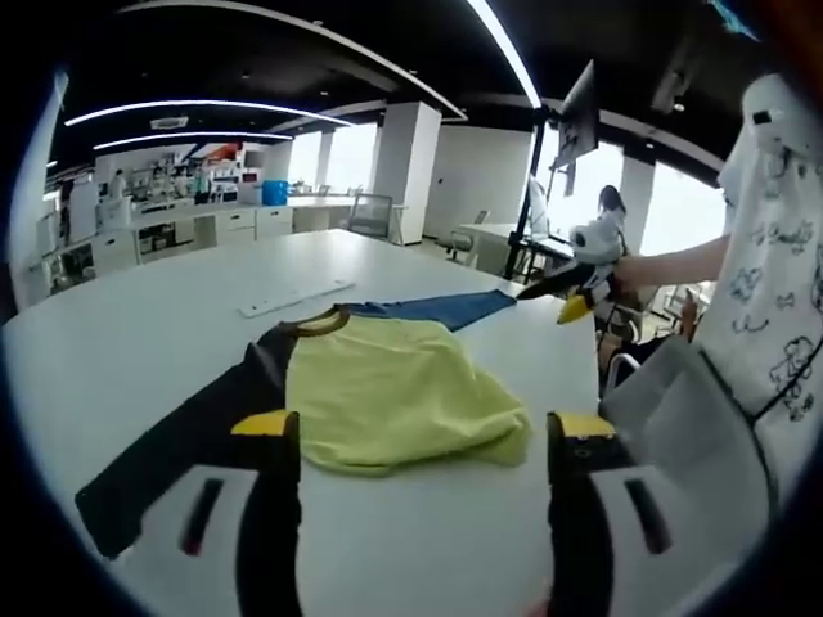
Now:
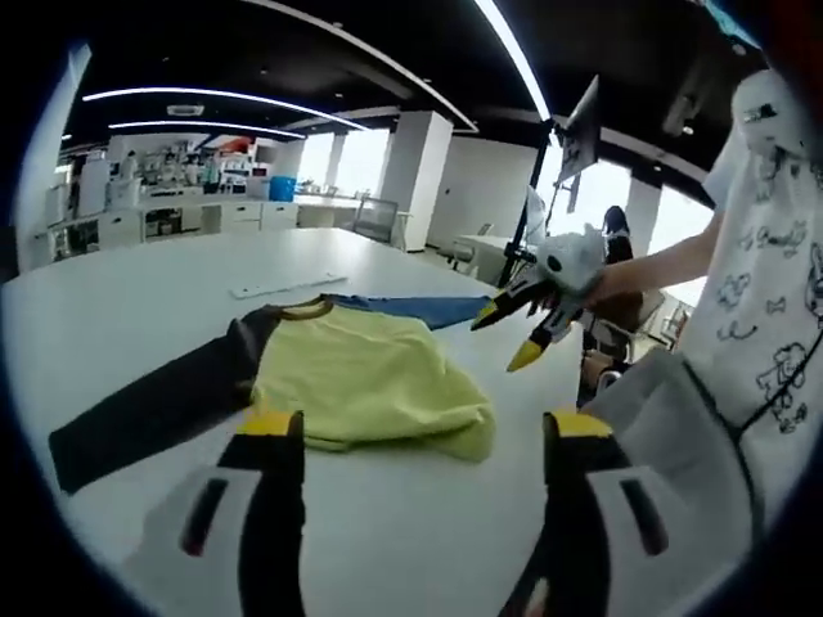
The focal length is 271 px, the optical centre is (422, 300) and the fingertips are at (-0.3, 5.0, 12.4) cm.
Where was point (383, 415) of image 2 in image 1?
[423, 432]
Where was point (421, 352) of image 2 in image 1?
[446, 358]
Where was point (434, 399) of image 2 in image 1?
[468, 407]
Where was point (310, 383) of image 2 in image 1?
[341, 404]
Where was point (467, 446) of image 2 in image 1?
[508, 454]
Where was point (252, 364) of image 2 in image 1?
[278, 390]
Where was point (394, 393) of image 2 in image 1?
[429, 406]
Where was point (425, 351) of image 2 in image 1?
[450, 356]
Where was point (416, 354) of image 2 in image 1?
[441, 360]
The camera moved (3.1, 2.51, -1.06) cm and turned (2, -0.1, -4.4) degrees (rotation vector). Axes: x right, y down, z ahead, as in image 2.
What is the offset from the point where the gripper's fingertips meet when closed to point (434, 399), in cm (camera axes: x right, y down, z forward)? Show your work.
Match in image 1: (468, 407)
Lens distortion: too large to triangulate
Depth ~ 31.8 cm
Right of the camera ~ 1.5 cm
Down from the camera ~ 12.2 cm
From the fingertips = (right, down, depth) - fingertips = (1.5, 12.2, 31.8) - (-0.3, 5.0, 12.4) = (1.8, 7.2, 19.4) cm
If I closed now, would that point be between the fingertips? no
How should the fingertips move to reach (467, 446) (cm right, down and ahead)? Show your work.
Match in image 1: (508, 454)
Lens distortion: too large to triangulate
Depth ~ 24.6 cm
Right of the camera ~ 4.6 cm
Down from the camera ~ 15.0 cm
From the fingertips = (right, down, depth) - fingertips = (4.6, 15.0, 24.6) - (-0.3, 5.0, 12.4) = (4.9, 10.0, 12.2) cm
If I closed now, would that point be between the fingertips? no
